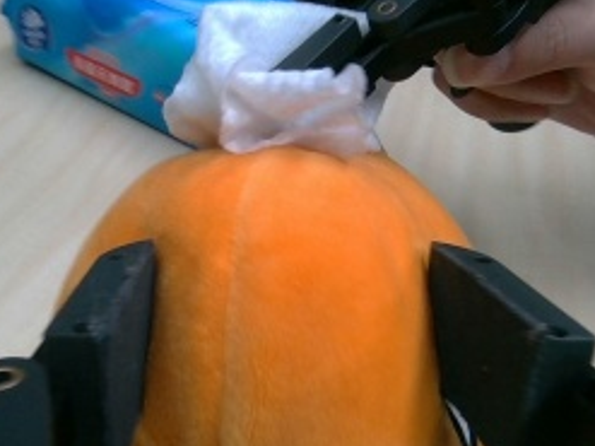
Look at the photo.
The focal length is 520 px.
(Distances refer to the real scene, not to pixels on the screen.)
The spot at (454, 280) and the spot at (509, 362) sit about 1.9 centimeters from each other.
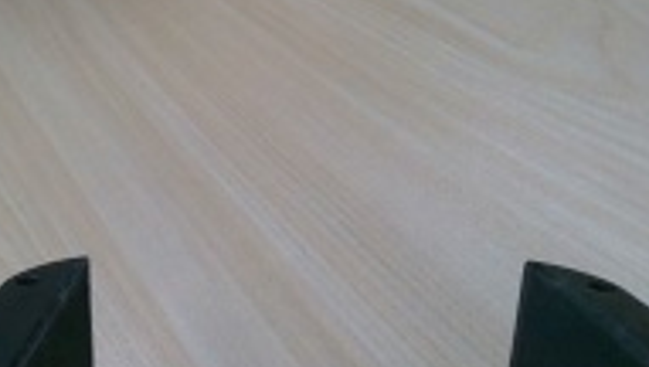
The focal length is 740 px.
The spot at (287, 73) and the spot at (535, 127) sit about 7.8 centimeters from each other.
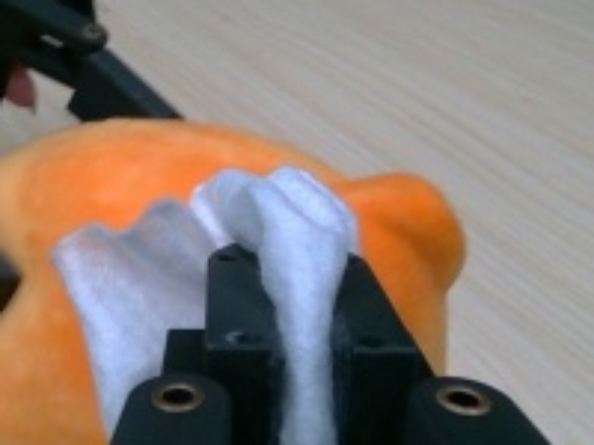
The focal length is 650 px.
The spot at (319, 149) and the spot at (589, 19) sit about 23.8 centimeters from each other.
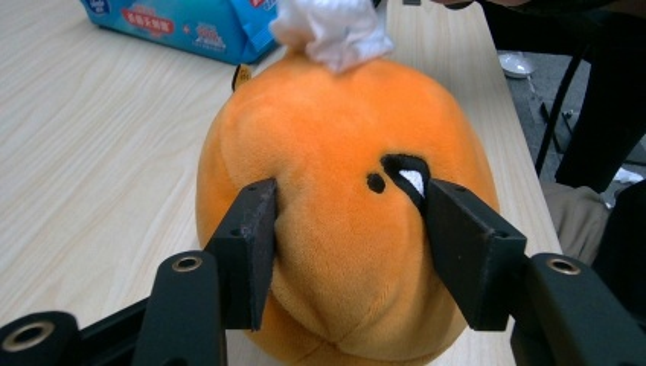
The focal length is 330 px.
The spot at (625, 279) and the spot at (49, 287) sit about 38.1 centimeters from each other.
